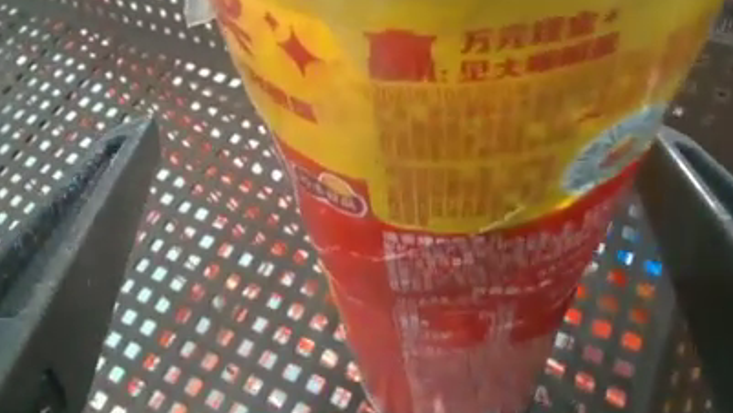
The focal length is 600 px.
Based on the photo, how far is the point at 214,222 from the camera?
0.901 ft

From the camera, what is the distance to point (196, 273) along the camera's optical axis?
26.4cm

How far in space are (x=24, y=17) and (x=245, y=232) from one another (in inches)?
8.55

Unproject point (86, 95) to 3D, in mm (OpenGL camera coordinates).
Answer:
(-152, 60, -314)

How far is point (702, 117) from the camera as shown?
8.77 inches

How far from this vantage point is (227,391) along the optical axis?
9.39 inches

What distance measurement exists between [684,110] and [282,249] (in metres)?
0.17

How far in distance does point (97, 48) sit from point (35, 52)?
0.04m

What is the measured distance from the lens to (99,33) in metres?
0.34

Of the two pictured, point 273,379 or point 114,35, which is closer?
point 273,379

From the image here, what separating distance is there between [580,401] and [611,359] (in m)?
0.02

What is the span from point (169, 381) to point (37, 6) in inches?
9.93

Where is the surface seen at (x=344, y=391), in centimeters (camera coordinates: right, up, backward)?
(-0.9, -7.2, -23.5)

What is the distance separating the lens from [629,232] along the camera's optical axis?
0.25m

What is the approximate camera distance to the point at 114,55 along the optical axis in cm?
32.9

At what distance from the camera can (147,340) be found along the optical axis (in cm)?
25.1

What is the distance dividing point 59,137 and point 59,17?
9.6 cm

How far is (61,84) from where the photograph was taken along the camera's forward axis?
319 millimetres

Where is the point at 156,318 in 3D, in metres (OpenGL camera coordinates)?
(-0.091, -0.048, -0.256)
